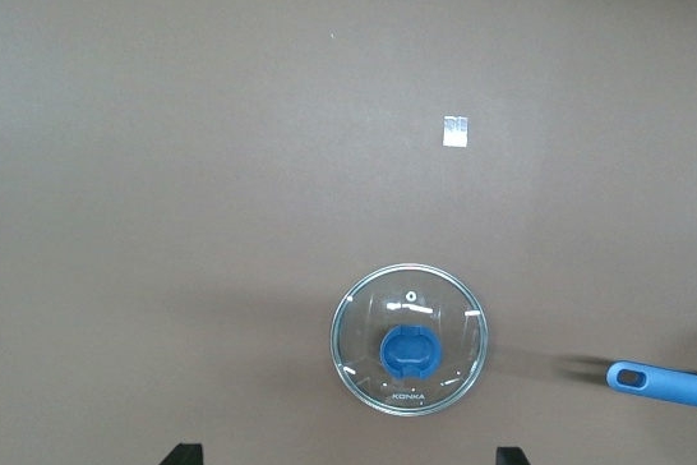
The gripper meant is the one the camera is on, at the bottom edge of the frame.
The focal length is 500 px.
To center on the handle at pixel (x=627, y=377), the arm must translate right.
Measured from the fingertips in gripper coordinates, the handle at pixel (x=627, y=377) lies 24.4 centimetres to the right, 6.9 centimetres down and 30.3 centimetres forward.
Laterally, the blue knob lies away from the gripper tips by 3.9 centimetres to the right.
